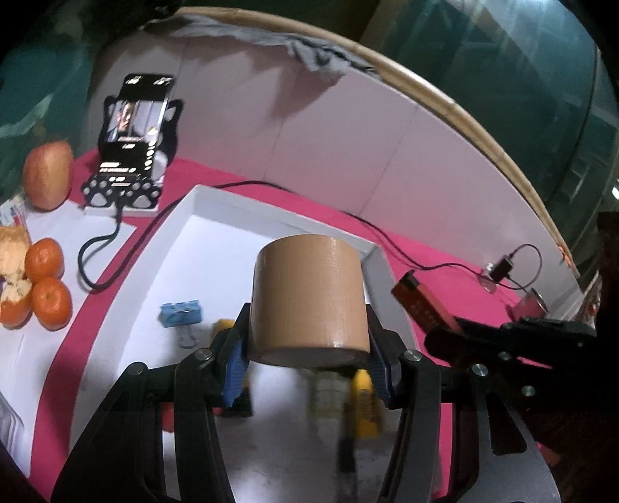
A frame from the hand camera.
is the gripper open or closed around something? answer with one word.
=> closed
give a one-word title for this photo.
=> gripping
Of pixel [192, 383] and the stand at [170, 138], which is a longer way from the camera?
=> the stand at [170, 138]
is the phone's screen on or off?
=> the phone's screen is on.
